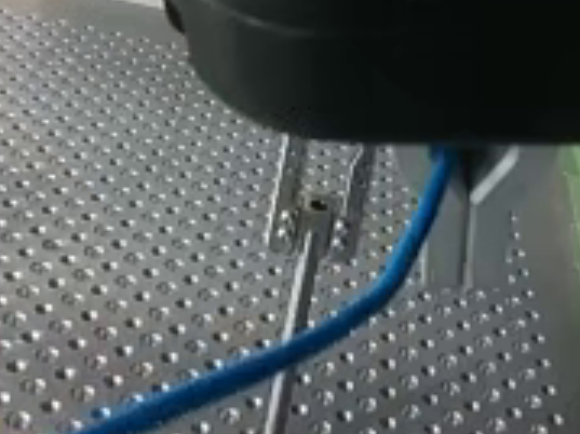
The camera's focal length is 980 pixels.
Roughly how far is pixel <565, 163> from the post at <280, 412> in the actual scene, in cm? 37.1 centimeters
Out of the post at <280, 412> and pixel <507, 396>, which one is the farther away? pixel <507, 396>
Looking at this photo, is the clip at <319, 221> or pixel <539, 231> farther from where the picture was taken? pixel <539, 231>
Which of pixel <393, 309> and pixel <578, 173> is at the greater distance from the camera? pixel <578, 173>
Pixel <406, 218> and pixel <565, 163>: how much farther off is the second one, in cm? 9.7 centimeters
